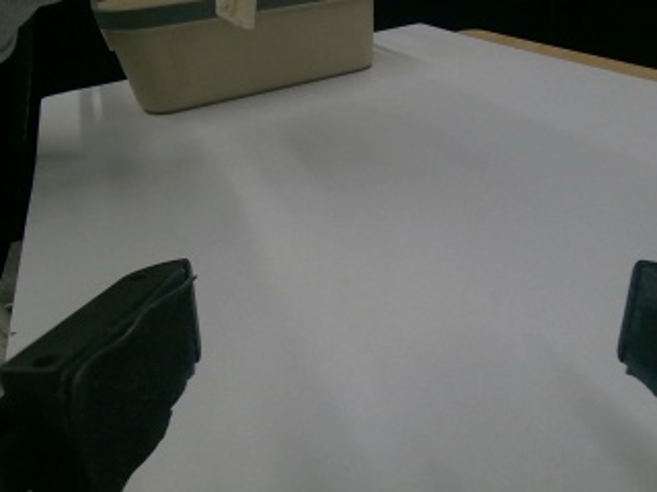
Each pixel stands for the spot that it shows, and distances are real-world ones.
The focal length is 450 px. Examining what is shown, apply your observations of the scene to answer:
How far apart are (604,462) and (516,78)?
0.381 m

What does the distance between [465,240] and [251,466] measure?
0.145 meters

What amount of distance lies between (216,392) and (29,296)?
0.124 m

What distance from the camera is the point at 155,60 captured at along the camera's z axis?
15.65 inches

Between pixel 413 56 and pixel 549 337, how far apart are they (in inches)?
16.71

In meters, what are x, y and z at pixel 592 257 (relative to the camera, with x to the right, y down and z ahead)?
(0.128, 0.005, 0.204)

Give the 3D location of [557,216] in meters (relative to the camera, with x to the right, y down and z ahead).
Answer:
(0.125, -0.016, 0.233)

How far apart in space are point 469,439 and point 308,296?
3.71 inches

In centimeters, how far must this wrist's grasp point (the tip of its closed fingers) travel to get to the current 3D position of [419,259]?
11.1

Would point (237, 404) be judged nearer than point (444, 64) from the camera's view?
Yes

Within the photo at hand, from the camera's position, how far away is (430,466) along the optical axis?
0.138m

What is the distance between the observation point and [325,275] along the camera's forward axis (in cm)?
21.8

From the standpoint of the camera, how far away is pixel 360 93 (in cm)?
42.3

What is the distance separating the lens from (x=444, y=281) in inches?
8.02

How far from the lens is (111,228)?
276 millimetres

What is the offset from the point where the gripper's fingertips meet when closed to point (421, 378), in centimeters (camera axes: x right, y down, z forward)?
(1.6, 4.3, 5.3)

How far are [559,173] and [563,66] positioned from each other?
0.235 meters

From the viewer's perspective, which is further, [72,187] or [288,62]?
[288,62]

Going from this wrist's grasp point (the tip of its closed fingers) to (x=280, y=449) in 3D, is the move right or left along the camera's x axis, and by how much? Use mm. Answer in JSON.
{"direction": "left", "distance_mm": 35}

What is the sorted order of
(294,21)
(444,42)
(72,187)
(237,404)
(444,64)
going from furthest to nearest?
(444,42), (444,64), (294,21), (72,187), (237,404)

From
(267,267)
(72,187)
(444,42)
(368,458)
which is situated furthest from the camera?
(444,42)

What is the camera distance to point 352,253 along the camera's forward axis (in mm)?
230

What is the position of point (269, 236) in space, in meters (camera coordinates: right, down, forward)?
(-0.031, -0.005, 0.249)

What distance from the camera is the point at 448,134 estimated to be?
1.088 feet

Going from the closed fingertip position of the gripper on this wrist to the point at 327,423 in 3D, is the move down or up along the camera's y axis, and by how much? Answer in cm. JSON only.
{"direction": "down", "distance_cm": 5.5}

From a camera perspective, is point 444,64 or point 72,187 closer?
point 72,187

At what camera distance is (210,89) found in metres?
0.426
